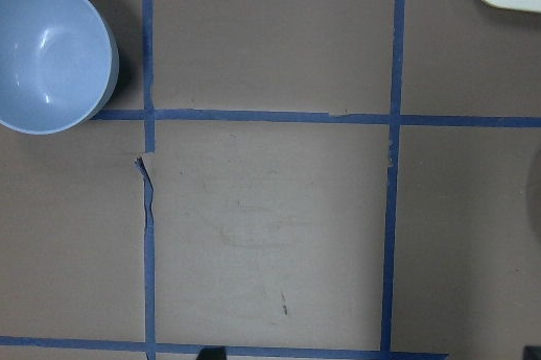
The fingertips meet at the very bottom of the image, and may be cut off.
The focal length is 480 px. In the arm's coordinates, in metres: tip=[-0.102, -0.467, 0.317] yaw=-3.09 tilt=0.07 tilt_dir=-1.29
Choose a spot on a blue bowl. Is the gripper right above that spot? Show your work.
Blue bowl: pixel (56, 55)
Going straight down, the gripper lands at: (353, 230)
Offset right in the picture ~ -0.280 m
Offset up in the picture ~ 0.175 m
Picture right, in the arm's axes = (cos(yaw), sin(yaw)) = (cos(-3.09), sin(-3.09)) = (-0.999, -0.052)
Picture up, in the arm's axes = (-sin(yaw), cos(yaw)) = (0.052, -0.999)
Move = offset right * picture right + offset up * picture up = -0.280 * (-0.999, -0.052) + 0.175 * (0.052, -0.999) = (0.289, -0.160) m
Target = tip + move = (-0.102, -0.467) + (0.289, -0.160) = (0.187, -0.627) m
Distance to move = sqrt(0.289**2 + (-0.160)**2) = 0.330 m
Lined up (within 0.02 m)? 0.330 >= 0.02, so no
